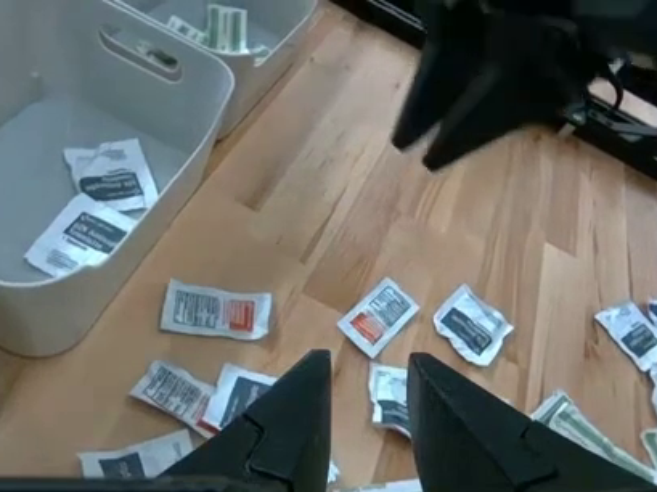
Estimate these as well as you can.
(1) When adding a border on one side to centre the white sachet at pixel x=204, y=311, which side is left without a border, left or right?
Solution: right
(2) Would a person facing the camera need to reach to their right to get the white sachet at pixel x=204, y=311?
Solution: yes
